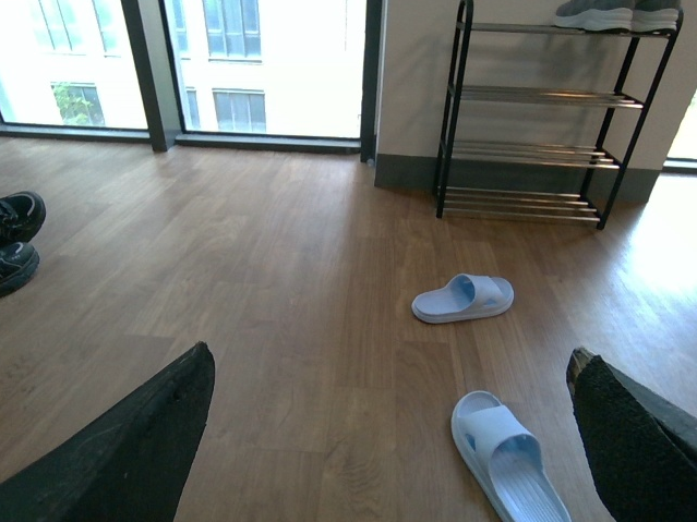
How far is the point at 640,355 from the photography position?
0.810 meters

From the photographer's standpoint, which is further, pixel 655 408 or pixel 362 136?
pixel 362 136

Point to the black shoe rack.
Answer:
(544, 152)

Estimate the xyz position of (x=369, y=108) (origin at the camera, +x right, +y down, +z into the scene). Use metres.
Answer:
(0.078, -0.577, 1.652)

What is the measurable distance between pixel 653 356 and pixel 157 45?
6.370 ft

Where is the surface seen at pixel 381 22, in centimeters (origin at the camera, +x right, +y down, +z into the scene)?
(11.2, -81.7, 149.1)

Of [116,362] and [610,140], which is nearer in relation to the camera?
[116,362]

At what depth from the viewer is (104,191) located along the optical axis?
4.702ft

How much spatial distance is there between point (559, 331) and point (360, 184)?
0.839 meters

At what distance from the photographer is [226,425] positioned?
0.669 metres

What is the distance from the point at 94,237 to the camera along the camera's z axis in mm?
1167

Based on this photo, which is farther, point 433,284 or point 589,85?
point 589,85

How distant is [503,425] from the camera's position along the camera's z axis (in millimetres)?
590

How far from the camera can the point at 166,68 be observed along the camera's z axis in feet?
5.955

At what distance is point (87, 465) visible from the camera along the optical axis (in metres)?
0.062

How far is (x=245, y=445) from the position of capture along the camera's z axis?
2.111 ft

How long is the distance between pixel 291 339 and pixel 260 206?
2.029ft

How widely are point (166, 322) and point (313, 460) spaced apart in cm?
43.5
